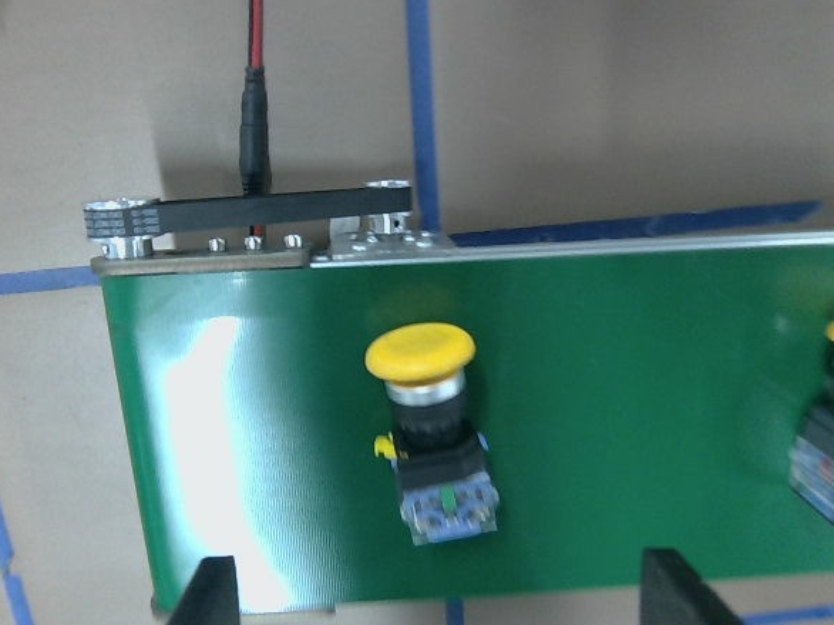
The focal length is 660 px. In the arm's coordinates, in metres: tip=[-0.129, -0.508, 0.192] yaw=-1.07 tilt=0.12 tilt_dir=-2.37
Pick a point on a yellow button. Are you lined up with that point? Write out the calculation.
Yellow button: pixel (414, 355)
Spot straight below the gripper: (407, 423)
Offset right in the picture: about 0.004 m
Offset up in the picture: about 0.028 m
Picture right, in the arm's axes = (cos(yaw), sin(yaw)) = (cos(-1.07), sin(-1.07)) = (0.480, -0.877)
Picture up, in the arm's axes = (-sin(yaw), cos(yaw)) = (0.877, 0.480)
Move = offset right * picture right + offset up * picture up = 0.004 * (0.480, -0.877) + 0.028 * (0.877, 0.480) = (0.026, 0.010) m
Goal = tip + move = (-0.129, -0.508) + (0.026, 0.010) = (-0.103, -0.498) m
Length of the move = sqrt(0.026^2 + 0.010^2) = 0.028 m
Lined up (within 0.02 m)? 0.028 >= 0.02, so no
